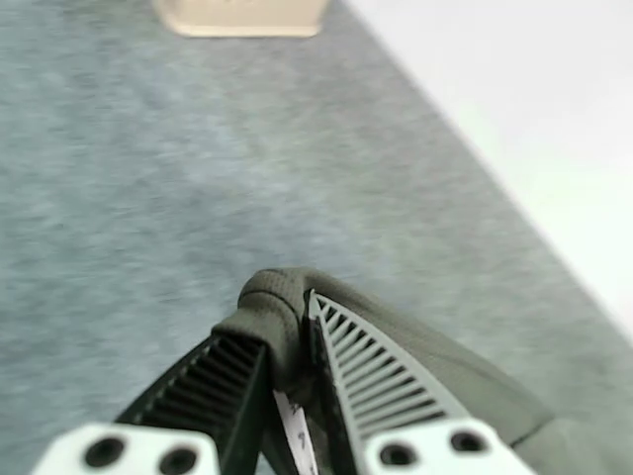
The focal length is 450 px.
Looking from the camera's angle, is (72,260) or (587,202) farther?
(587,202)

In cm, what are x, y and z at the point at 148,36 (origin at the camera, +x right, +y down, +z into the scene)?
(-12.3, -14.9, 33.0)

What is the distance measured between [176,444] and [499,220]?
15.07 inches

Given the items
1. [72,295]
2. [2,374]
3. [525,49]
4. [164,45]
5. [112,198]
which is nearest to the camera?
[2,374]

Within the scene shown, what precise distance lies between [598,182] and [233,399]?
38.8 centimetres

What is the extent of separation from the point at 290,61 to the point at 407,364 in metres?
0.344

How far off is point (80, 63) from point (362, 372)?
29.2 cm

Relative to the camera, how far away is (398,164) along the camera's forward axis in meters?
0.379

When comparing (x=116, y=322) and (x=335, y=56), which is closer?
(x=116, y=322)

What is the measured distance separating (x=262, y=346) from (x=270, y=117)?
0.860 feet

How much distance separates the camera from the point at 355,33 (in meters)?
0.455

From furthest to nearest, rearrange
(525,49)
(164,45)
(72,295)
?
(525,49), (164,45), (72,295)

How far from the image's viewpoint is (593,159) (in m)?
0.371

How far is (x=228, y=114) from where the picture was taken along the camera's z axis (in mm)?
324

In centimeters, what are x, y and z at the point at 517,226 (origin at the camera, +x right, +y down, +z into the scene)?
(18.4, -1.1, 40.9)

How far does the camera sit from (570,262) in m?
0.410

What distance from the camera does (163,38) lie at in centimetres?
33.5

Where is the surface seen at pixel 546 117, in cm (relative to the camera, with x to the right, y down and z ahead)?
(19.7, -10.4, 38.4)

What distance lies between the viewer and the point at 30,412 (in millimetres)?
189

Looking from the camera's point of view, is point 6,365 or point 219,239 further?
point 219,239

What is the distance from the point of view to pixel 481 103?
0.419 metres

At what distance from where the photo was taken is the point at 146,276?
240mm

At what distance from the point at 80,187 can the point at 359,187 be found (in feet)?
0.626
